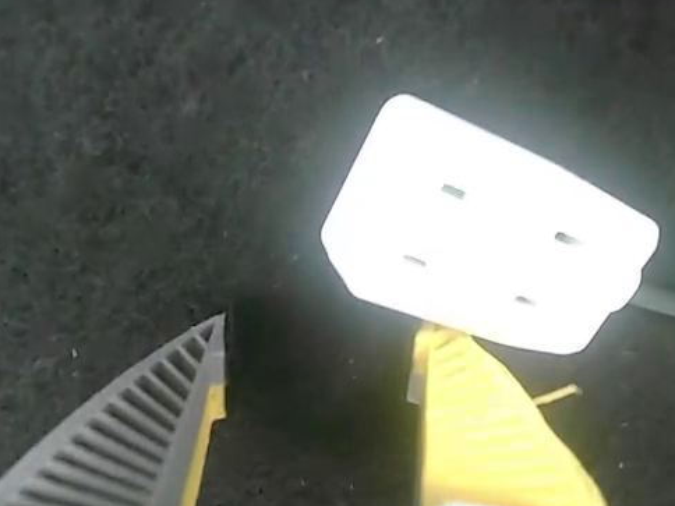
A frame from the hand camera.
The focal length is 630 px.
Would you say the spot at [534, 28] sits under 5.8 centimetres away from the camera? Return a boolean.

False

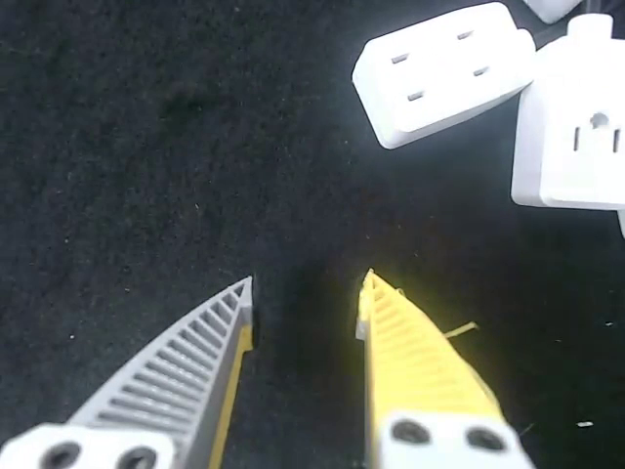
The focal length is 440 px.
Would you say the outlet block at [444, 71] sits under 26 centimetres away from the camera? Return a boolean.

True

